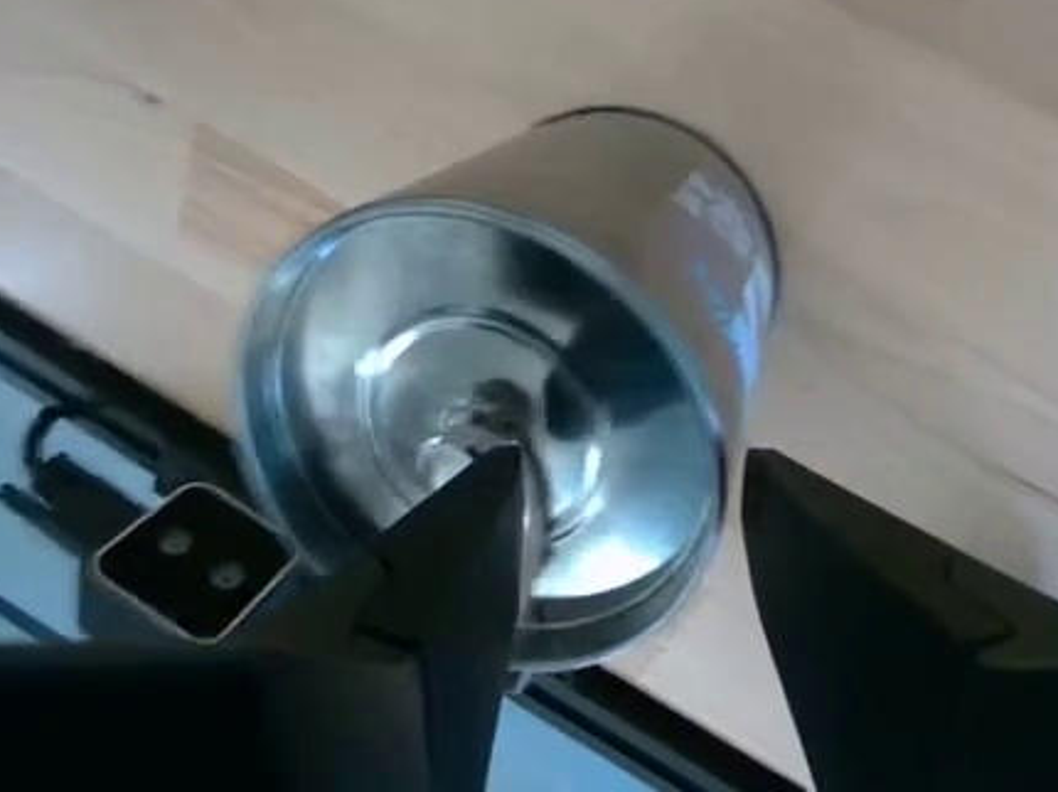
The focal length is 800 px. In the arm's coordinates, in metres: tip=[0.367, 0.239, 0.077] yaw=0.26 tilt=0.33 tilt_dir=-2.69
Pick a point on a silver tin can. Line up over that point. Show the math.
Silver tin can: pixel (621, 453)
Spot straight below the gripper: (644, 479)
Error right in the picture: about -0.004 m
Error up in the picture: about 0.003 m
Picture right, in the arm's axes = (cos(yaw), sin(yaw)) = (cos(0.26), sin(0.26)) = (0.966, 0.257)
Picture up, in the arm's axes = (-sin(yaw), cos(yaw)) = (-0.257, 0.966)
Move = error right * picture right + error up * picture up = -0.004 * (0.966, 0.257) + 0.003 * (-0.257, 0.966) = (-0.005, 0.002) m
Goal = tip + move = (0.367, 0.239) + (-0.005, 0.002) = (0.362, 0.241) m
Length of the move = sqrt((-0.005)^2 + 0.002^2) = 0.005 m
Lined up before the move (within 0.02 m)? 0.005 < 0.02, so yes
